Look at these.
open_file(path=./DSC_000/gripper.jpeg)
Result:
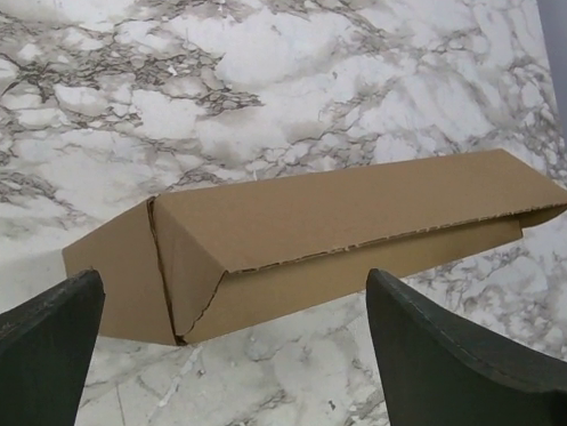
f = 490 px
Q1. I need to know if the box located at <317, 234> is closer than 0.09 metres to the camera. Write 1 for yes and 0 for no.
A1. 0

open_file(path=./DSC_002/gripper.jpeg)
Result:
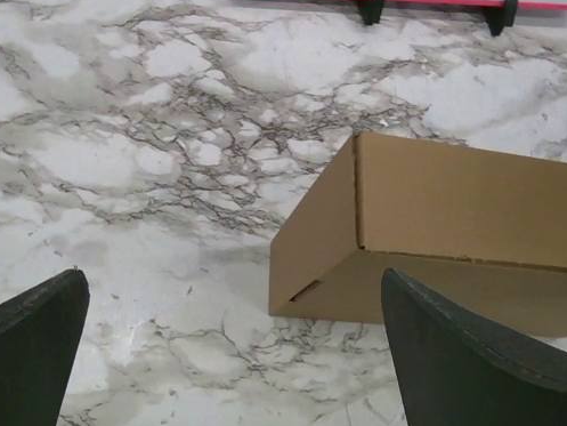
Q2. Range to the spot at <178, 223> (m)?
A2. 0.392

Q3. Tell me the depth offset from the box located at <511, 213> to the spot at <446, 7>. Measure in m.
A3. 0.304

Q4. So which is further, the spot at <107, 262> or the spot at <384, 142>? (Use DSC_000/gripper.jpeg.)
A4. spot at <384, 142>

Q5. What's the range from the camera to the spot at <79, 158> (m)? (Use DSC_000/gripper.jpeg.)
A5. 0.360

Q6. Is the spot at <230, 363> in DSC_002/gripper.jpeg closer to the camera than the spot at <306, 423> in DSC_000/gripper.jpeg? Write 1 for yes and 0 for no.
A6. 1

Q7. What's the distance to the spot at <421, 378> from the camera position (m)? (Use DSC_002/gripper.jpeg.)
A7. 0.116

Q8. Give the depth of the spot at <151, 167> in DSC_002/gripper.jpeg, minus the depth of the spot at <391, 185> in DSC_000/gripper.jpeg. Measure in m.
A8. 0.139

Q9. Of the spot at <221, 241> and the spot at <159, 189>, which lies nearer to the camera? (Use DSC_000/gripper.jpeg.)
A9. spot at <221, 241>

